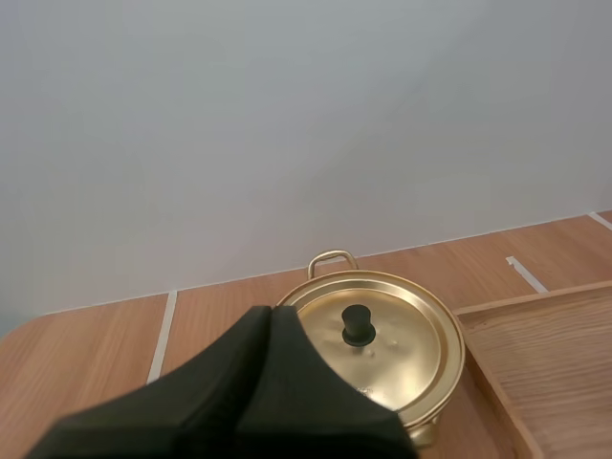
### Looking at the black knob, how wide is it? [metres] Return JSON.
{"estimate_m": 0.022}

### Estimate the actual length of the black knob. [metres] Return JSON.
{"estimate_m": 0.034}

